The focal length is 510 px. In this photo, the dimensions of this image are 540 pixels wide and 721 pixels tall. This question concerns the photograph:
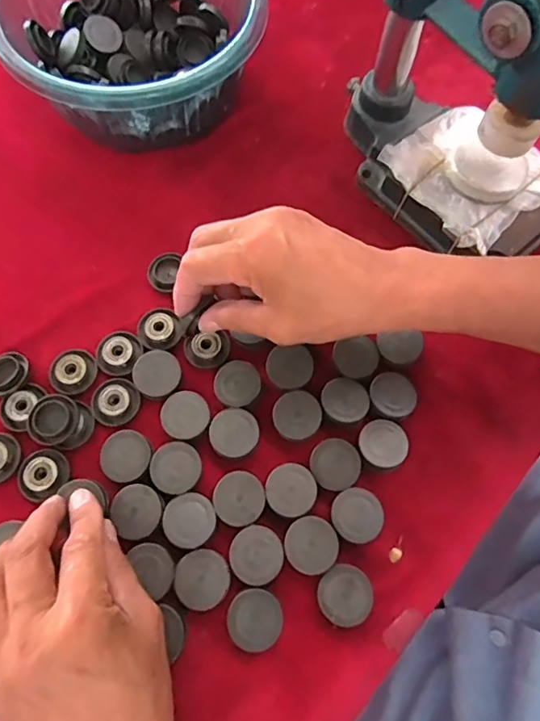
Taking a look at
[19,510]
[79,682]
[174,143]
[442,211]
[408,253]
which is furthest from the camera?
[174,143]

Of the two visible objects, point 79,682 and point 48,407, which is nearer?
point 79,682

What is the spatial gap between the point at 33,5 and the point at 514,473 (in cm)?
54.3

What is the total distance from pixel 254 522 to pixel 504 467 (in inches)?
7.23

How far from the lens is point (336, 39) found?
0.48 meters

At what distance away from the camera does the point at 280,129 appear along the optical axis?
0.45 meters

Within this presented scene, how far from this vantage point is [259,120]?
17.57 inches

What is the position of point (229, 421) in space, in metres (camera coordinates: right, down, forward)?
(-0.027, 0.041, 0.351)

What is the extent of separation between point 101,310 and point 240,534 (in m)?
0.19

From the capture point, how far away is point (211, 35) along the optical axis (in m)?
0.44

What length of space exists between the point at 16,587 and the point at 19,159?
0.35m

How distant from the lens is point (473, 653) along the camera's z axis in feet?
1.34

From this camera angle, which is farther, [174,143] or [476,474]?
[174,143]

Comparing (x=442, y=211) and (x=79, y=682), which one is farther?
(x=442, y=211)

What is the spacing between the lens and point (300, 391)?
13.92 inches

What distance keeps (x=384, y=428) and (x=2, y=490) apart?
257mm

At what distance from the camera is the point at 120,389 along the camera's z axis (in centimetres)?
36.0

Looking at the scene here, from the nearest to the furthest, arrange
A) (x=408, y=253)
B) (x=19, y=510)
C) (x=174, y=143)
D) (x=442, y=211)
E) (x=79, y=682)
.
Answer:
(x=79, y=682)
(x=408, y=253)
(x=19, y=510)
(x=442, y=211)
(x=174, y=143)

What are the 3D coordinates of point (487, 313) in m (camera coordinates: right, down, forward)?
(0.121, -0.026, 0.281)

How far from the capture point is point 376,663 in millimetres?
321

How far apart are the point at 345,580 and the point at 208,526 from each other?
9.0 centimetres

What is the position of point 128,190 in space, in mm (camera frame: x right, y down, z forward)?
(-118, -143, 416)

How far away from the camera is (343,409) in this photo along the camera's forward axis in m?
0.35
